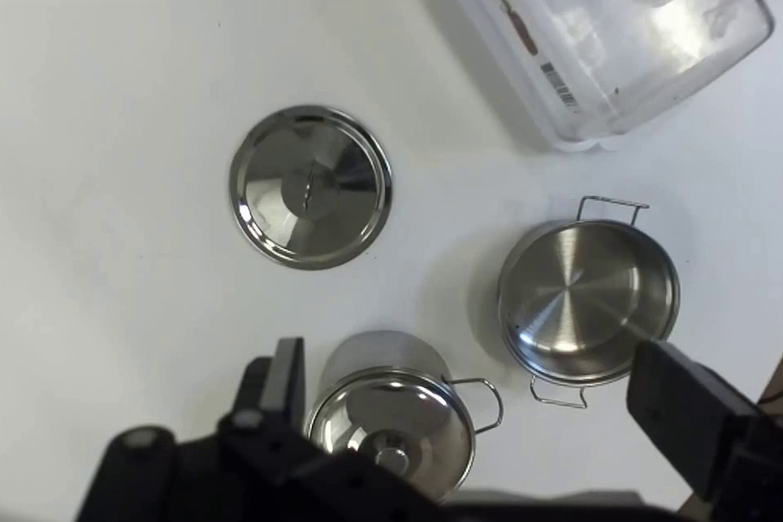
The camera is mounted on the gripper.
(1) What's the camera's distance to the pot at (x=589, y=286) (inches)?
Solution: It's 14.4 in away.
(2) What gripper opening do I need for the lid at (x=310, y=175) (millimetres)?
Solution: 99 mm wide.
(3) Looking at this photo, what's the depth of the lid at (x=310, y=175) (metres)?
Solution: Its depth is about 0.365 m.
